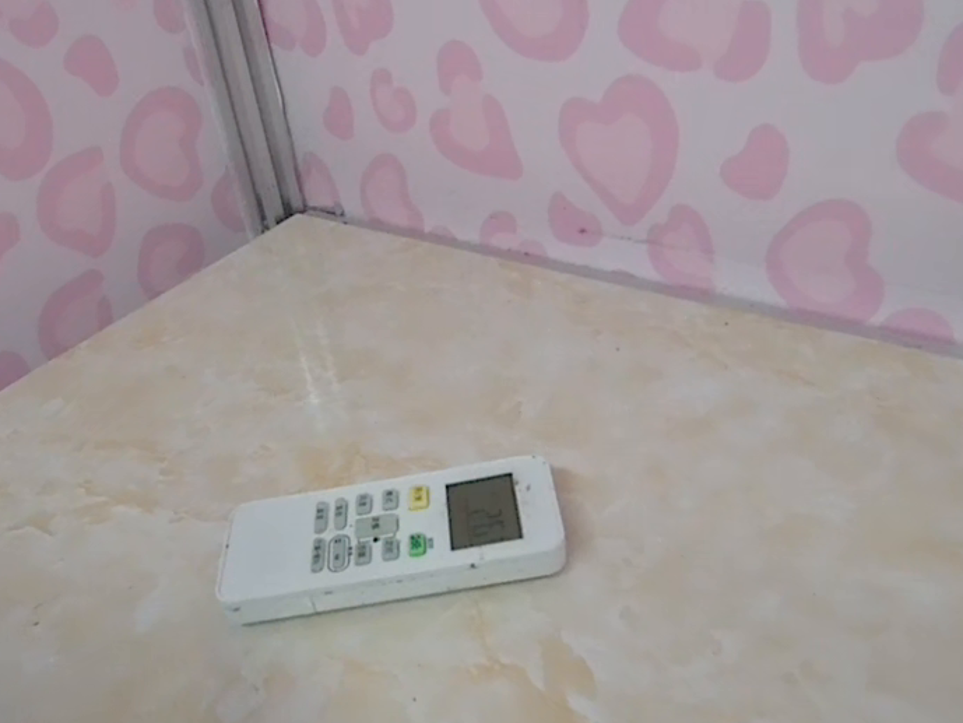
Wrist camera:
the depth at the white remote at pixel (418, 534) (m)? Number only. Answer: 0.351
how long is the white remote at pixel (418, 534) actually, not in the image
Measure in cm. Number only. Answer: 13.0
